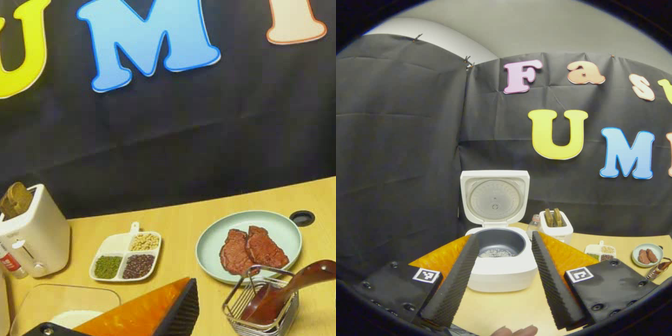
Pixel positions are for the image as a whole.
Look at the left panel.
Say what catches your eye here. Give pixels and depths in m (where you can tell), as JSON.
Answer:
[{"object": "toaster", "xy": [35, 237], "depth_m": 0.551}, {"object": "wooden spoon", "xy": [289, 288], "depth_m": 0.252}, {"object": "wire chopstick holder", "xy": [262, 320]}]

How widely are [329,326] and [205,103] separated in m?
0.634

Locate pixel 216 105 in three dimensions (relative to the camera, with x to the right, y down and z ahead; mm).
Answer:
(122, -186, 713)

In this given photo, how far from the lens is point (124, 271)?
0.534 metres

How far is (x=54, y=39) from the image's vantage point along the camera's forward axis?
67.9 centimetres

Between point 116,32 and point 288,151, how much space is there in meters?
0.607

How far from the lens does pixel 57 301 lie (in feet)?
1.691

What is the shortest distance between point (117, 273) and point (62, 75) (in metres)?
0.595

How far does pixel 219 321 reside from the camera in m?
0.370

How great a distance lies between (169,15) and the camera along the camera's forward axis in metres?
0.628

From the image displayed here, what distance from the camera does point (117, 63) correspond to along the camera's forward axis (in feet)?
2.302

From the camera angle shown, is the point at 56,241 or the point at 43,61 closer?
the point at 56,241

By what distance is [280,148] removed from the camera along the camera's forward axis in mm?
722

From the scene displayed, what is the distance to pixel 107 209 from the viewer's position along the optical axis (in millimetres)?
889

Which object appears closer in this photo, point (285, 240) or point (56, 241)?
point (285, 240)

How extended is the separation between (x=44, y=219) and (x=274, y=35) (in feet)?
2.487

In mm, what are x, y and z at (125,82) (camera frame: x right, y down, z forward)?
(-127, -252, 722)

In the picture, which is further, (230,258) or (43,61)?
(43,61)
